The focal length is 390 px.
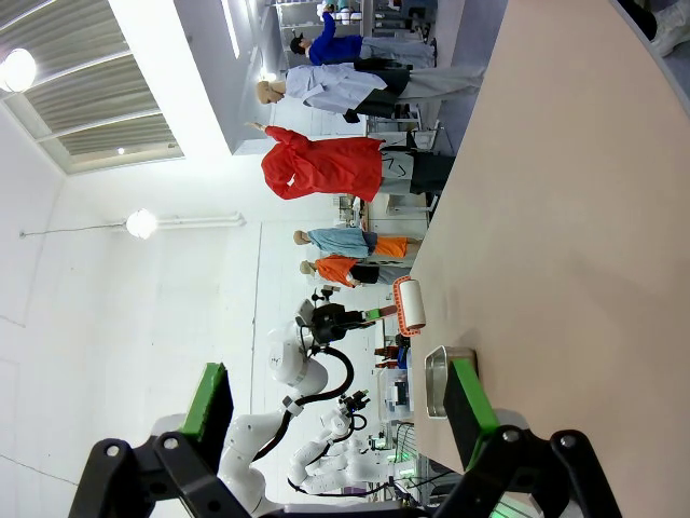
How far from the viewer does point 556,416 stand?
350 millimetres

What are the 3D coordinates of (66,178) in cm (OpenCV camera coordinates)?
(-372.8, -116.8, 416.8)

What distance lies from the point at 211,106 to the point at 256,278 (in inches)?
93.67

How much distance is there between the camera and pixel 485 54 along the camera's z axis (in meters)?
2.63

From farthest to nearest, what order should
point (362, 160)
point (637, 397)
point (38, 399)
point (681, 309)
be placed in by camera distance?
point (38, 399), point (362, 160), point (637, 397), point (681, 309)

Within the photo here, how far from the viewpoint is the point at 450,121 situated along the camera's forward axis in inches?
158.73

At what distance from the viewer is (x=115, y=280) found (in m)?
4.69

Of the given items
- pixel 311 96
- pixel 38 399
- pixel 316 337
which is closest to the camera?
pixel 316 337

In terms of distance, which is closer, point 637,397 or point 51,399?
point 637,397

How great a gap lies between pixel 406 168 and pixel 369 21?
2353 mm

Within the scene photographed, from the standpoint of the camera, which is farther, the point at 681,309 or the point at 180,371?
the point at 180,371

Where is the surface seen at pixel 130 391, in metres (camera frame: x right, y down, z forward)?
(-2.654, 1.534, 4.143)

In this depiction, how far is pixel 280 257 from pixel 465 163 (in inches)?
191.42

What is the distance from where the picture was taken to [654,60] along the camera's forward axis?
188 mm

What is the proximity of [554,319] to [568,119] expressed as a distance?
20.7 centimetres

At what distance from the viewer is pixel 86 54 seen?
3.05 m

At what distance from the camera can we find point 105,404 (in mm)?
3985

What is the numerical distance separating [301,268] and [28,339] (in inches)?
144.75

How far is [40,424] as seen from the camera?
316.0 centimetres

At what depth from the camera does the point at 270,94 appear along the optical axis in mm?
2490

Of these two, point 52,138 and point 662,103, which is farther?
point 52,138

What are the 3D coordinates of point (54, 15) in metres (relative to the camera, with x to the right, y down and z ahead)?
(-2.921, -2.505, 2.487)

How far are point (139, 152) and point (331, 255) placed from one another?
300.0 cm
